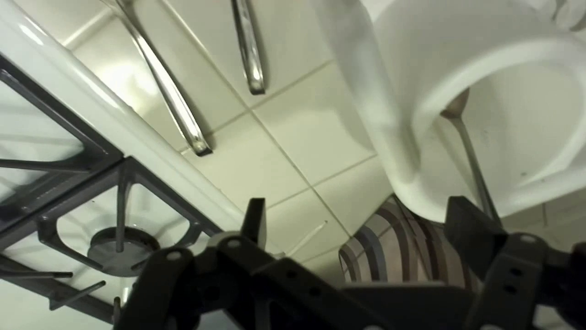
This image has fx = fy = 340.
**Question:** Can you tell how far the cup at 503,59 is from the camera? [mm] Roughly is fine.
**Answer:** The distance from the camera to the cup at 503,59 is 166 millimeters.

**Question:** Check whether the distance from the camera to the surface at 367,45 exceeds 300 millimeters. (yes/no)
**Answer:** no

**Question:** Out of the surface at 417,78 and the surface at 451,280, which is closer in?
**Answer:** Of the surface at 417,78 and the surface at 451,280, the camera is closer to the surface at 417,78.

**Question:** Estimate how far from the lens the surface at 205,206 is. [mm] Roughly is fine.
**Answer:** Looking through the camera, the surface at 205,206 is about 385 millimeters away.

